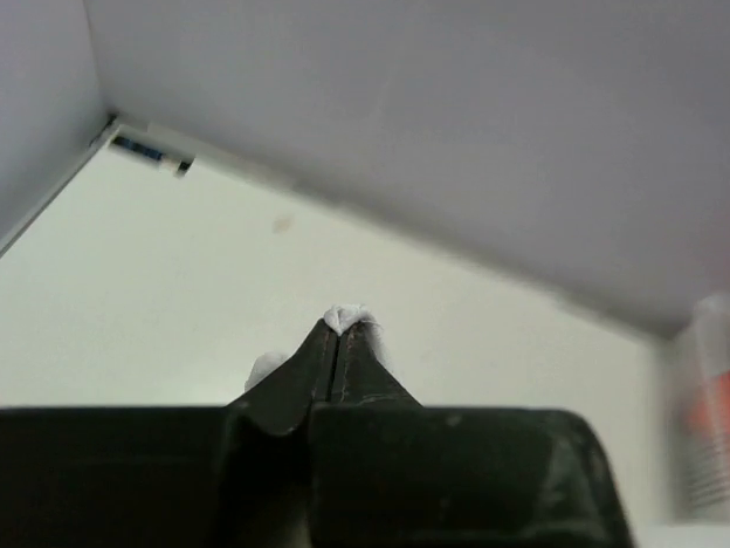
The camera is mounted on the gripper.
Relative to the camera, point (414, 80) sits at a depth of 54 cm.
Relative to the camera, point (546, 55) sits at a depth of 48 cm.
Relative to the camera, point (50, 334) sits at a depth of 48 cm.
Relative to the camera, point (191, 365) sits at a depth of 51 cm.
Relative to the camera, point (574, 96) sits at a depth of 51 cm.
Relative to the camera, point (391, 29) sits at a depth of 50 cm.
